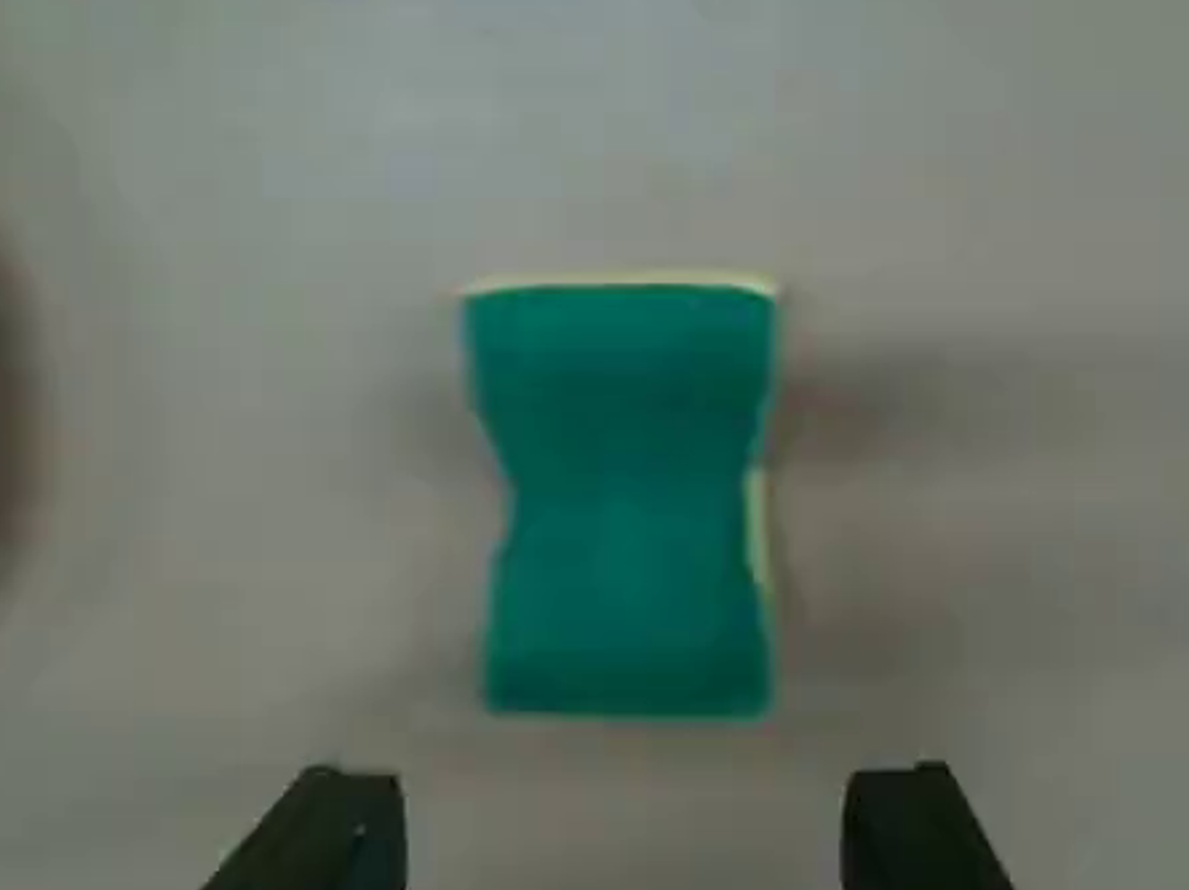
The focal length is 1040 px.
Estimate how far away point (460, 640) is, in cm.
26.3
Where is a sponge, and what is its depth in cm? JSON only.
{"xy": [621, 388], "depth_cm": 22.6}
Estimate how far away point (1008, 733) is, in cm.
26.8
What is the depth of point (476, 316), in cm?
22.4
